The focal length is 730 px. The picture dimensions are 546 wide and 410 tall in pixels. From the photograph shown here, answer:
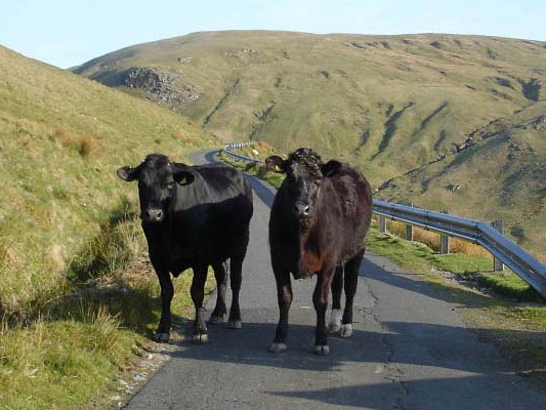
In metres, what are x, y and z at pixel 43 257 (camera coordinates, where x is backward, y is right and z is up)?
(-10.89, -3.37, -0.78)

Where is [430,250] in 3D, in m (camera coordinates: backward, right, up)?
(-16.63, 3.61, -1.04)

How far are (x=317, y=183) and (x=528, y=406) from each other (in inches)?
128

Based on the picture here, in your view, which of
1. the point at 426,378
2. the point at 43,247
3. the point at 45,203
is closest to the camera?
the point at 426,378

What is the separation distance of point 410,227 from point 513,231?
17122mm

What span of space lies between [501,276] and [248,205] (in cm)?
541

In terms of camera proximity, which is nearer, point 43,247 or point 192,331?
point 192,331

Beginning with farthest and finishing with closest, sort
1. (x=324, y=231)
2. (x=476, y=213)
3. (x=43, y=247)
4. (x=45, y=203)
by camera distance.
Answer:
1. (x=476, y=213)
2. (x=45, y=203)
3. (x=43, y=247)
4. (x=324, y=231)

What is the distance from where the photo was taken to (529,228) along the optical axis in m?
33.7

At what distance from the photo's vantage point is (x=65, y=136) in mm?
19427

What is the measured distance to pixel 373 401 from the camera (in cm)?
612

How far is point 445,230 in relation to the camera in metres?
15.4

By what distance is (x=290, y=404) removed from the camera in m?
6.03

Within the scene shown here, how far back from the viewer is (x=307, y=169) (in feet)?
26.2

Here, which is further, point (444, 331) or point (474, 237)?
point (474, 237)

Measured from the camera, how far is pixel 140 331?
26.8 ft

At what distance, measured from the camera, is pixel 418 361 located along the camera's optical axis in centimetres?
738

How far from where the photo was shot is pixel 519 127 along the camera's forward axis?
69.9 meters

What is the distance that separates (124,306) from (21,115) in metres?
25.5

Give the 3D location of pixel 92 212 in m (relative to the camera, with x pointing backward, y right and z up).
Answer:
(-14.66, -3.57, -0.15)

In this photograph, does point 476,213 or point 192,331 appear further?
point 476,213

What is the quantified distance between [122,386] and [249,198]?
4281 mm

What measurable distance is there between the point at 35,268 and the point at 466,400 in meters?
6.67
